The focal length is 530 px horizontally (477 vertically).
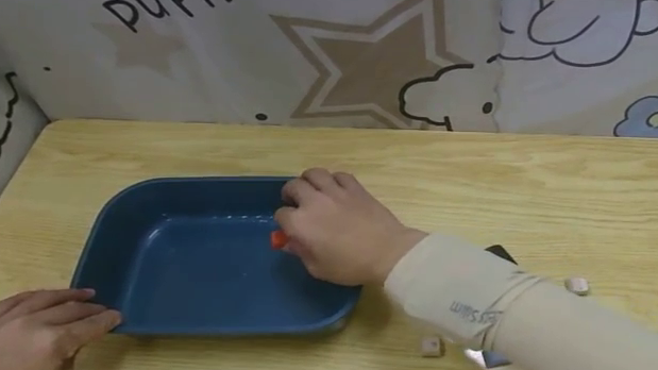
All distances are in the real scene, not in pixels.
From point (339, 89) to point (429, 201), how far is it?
0.165 meters

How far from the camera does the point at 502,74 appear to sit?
0.537m

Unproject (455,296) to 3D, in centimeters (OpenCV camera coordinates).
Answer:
(7.7, 7.6, 31.6)

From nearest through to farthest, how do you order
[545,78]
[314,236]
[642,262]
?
1. [314,236]
2. [642,262]
3. [545,78]

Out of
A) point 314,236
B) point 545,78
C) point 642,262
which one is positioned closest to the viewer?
point 314,236

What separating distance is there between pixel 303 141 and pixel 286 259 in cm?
17.6

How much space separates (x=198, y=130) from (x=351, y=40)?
0.794 ft

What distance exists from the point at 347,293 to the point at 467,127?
0.262 m

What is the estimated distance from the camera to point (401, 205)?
56.0 centimetres

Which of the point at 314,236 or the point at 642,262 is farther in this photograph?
the point at 642,262

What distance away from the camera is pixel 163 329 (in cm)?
50.4

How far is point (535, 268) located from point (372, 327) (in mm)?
170

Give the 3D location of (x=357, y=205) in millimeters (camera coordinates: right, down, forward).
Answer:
(22, 17, 401)

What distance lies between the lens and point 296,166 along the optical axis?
60.9cm

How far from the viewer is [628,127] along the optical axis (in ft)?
1.862

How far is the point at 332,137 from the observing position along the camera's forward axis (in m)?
0.628

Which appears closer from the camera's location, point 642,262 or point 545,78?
point 642,262

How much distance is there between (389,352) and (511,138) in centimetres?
30.7

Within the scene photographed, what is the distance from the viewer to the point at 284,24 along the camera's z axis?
520 millimetres

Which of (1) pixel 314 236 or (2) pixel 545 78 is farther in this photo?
(2) pixel 545 78

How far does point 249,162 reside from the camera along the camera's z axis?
2.038 feet

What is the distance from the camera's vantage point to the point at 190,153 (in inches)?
25.30

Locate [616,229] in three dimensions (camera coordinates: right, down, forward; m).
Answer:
(0.294, 0.051, 0.507)
